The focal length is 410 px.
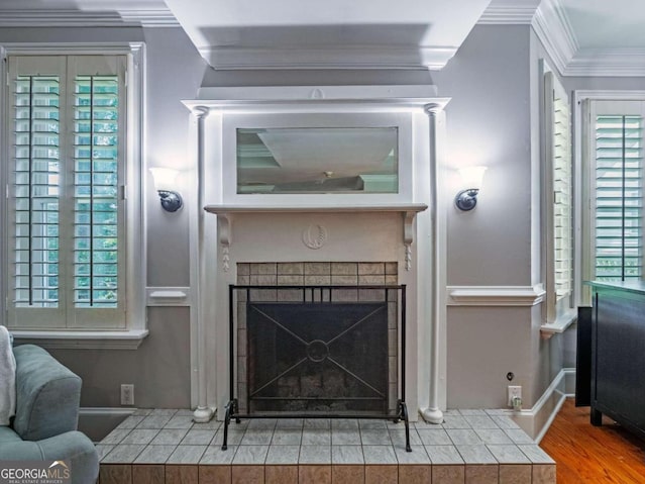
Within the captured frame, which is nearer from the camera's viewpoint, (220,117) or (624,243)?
(220,117)

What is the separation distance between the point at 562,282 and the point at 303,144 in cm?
208

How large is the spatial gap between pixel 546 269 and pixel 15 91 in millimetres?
3508

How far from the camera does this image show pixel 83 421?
2.52 m

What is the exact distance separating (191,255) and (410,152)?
1472 millimetres

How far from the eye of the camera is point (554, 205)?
8.77 ft

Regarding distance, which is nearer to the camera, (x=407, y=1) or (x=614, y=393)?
(x=407, y=1)

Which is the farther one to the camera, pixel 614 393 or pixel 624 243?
pixel 624 243

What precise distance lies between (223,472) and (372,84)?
228cm

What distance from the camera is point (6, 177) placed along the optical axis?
8.24 feet

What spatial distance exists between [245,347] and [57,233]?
134 centimetres

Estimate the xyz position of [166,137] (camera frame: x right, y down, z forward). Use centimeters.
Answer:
(-96, -64, 253)

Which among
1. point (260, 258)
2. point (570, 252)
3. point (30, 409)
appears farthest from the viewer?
point (570, 252)

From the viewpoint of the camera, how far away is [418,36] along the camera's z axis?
7.39ft

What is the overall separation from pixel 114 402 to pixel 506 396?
240cm

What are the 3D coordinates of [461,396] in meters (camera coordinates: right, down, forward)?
(0.85, 0.94, 2.51)

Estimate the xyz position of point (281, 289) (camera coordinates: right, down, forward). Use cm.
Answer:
(-24, 27, 235)

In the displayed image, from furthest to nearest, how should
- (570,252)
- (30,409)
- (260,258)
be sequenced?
(570,252) → (260,258) → (30,409)

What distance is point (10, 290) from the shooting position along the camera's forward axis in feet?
8.24

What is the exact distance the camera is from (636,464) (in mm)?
2347

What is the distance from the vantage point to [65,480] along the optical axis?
1.72m

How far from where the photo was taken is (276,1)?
194cm

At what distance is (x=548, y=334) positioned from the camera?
2.63 m
